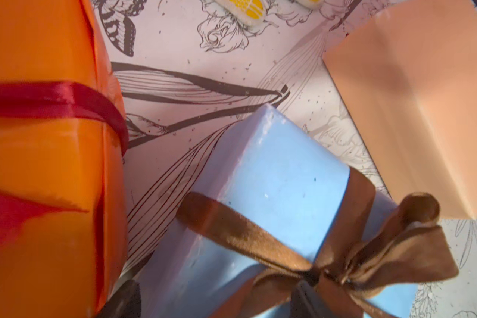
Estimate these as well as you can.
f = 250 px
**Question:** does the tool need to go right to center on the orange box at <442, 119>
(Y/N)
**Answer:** Y.

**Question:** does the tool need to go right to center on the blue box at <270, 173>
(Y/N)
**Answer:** Y.

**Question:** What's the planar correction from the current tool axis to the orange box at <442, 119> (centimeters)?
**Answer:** Right 17.7 centimeters, then up 2.2 centimeters.

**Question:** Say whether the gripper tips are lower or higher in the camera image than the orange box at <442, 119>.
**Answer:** Lower.

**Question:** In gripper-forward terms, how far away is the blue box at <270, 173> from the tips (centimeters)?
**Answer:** Approximately 4.9 centimeters.

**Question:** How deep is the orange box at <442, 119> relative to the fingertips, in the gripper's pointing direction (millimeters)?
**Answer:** Approximately 124 millimeters.

